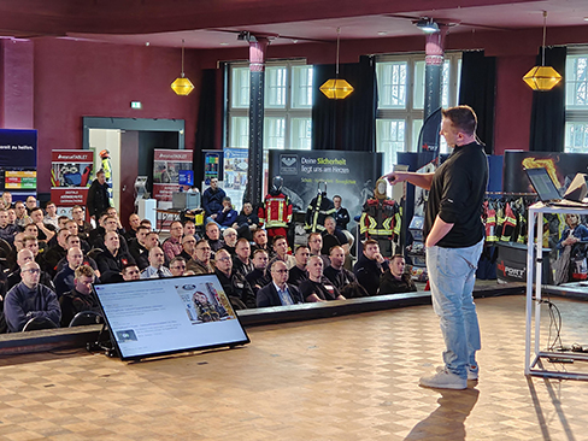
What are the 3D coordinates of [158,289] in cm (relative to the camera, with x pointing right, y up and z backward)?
(-81, -41, -544)

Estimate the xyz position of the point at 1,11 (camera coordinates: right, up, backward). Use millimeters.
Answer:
(-4799, 3434, -14923)

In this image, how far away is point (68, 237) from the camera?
942cm

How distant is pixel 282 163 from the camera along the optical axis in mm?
15033

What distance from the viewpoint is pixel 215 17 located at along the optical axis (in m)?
14.6

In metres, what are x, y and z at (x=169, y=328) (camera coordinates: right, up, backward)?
(-0.72, -0.62, -5.26)

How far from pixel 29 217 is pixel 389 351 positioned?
8.52 m

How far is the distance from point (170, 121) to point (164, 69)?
108 centimetres

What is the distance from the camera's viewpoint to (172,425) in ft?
12.8

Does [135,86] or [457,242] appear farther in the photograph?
[135,86]

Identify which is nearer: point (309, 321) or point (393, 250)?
point (309, 321)

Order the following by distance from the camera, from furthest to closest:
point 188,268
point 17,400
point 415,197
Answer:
point 415,197 > point 188,268 > point 17,400

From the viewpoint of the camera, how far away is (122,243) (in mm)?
10240

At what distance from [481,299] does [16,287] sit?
146 inches

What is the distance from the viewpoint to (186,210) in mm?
17170

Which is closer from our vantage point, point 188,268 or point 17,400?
point 17,400

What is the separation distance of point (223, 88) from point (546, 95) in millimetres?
7488

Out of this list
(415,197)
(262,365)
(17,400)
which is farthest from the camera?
(415,197)

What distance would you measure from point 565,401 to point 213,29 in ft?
38.2

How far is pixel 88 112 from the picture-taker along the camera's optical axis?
17.9 metres

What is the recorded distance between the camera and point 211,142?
19.2 m

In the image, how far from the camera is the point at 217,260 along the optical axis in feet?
27.4

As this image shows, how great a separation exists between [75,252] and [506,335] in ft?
13.2
